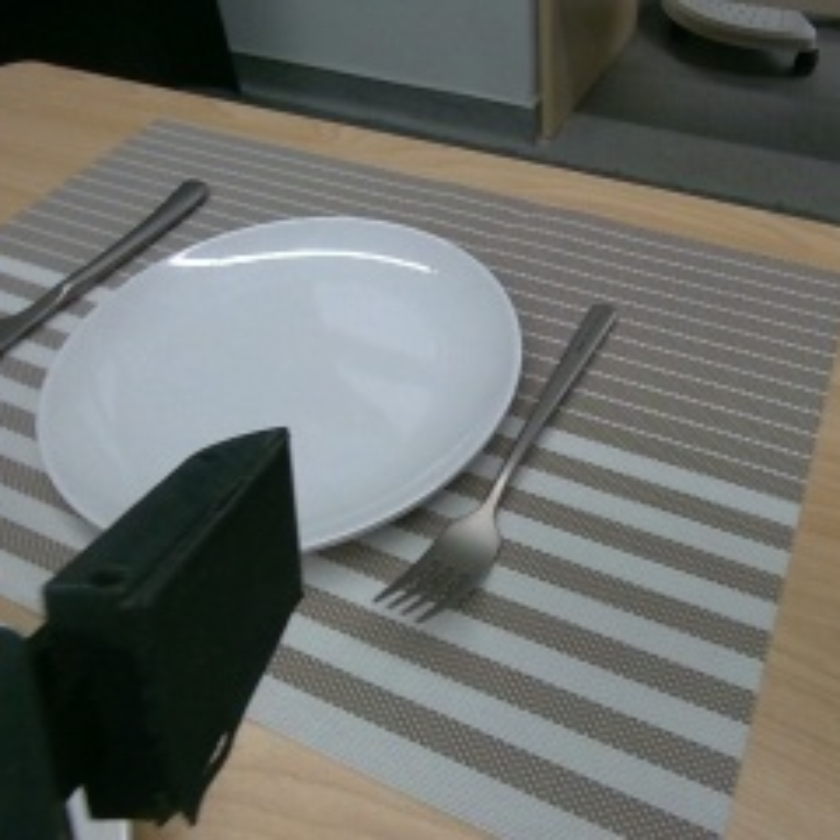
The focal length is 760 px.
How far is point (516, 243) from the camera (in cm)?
40.4
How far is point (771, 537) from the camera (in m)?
0.281
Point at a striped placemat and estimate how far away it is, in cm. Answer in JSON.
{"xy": [547, 708], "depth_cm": 24.2}
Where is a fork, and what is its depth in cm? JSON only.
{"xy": [446, 575], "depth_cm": 27.2}
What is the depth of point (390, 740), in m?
0.236
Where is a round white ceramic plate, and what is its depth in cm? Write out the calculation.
Pixel: (327, 327)
Edges: (57, 355), (510, 402)
Span in the image = sqrt((510 - 57)^2 + (402 - 355)^2) = 455 px
Real span: about 20.0 cm
Distance = focal length * real span / span in the image = 760 * 20.0 / 455 = 33.4 cm
